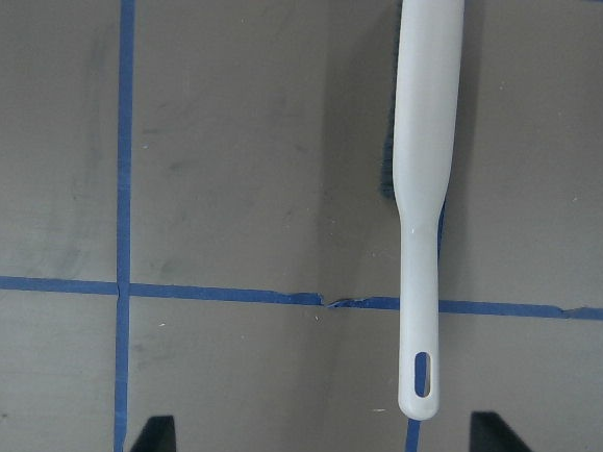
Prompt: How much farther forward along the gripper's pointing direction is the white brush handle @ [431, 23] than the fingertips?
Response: It's 15.4 cm.

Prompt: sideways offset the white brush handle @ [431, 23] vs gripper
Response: 7.8 cm to the right to line up with the white brush handle @ [431, 23].

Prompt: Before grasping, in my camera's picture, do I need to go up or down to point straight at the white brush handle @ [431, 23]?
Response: Go up.

